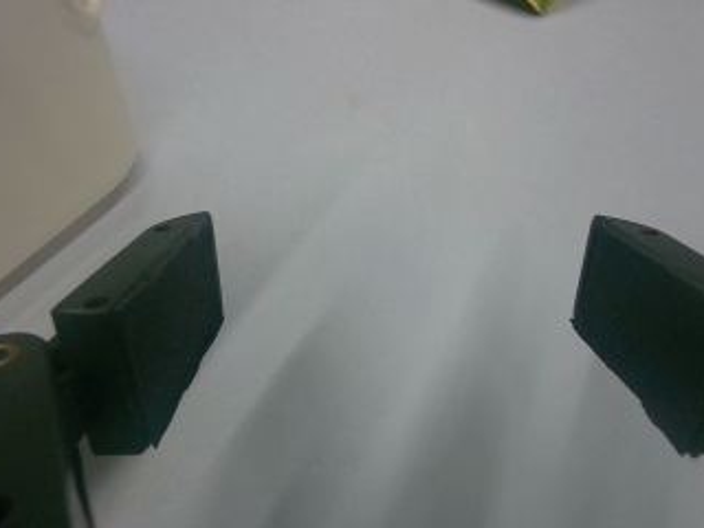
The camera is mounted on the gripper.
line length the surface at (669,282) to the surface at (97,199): 5.4 in.
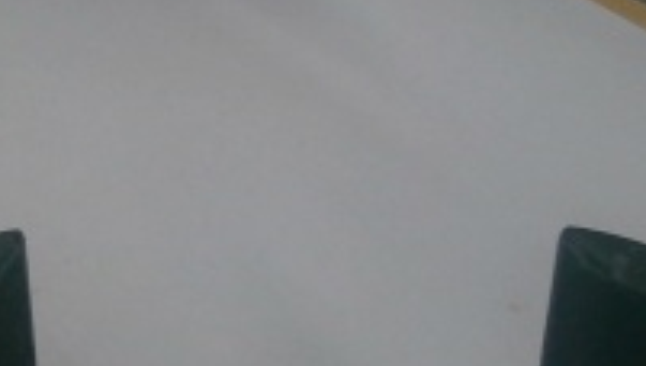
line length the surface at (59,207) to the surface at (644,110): 10.8 in.
